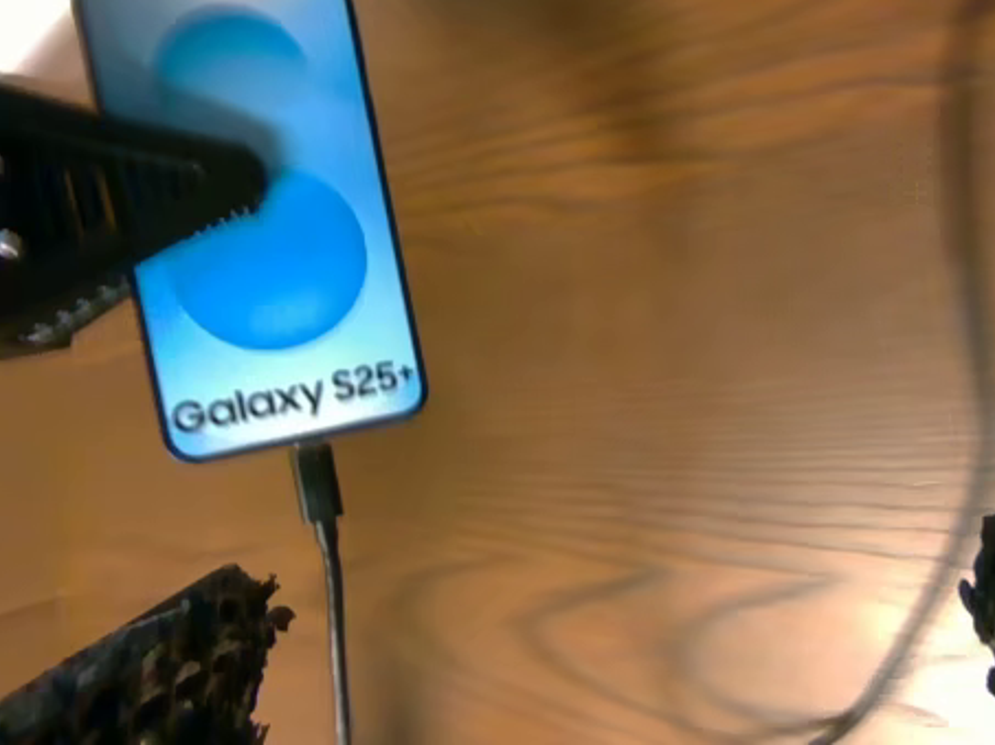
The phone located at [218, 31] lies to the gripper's left.
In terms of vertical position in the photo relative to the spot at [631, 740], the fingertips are further up.
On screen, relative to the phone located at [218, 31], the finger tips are lower.
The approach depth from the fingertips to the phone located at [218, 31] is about 5.8 inches.
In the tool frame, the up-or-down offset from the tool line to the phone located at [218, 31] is 2.7 inches up.
